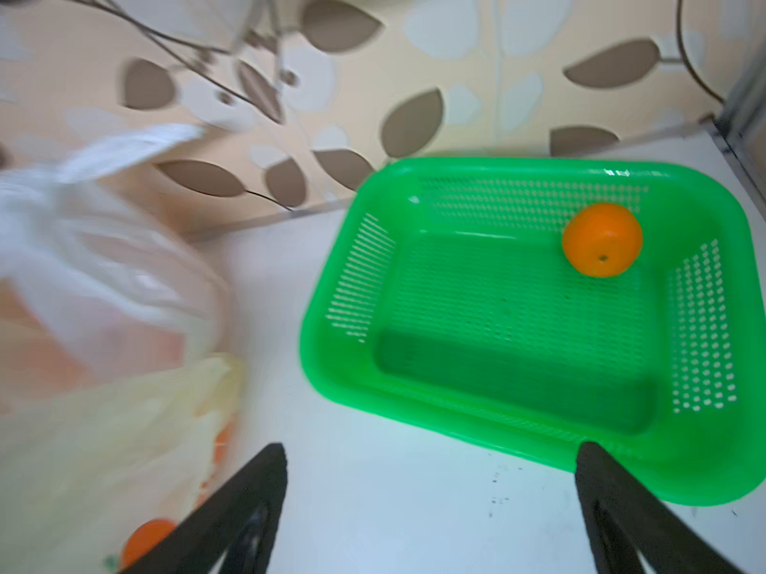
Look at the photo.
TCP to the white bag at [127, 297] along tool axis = 23.7 cm
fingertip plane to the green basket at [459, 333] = 25.3 cm
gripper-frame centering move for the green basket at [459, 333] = right 3.6 cm, down 13.4 cm
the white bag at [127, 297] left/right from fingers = left 32.6 cm
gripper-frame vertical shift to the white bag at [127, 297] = down 8.2 cm
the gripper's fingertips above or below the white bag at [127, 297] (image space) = below
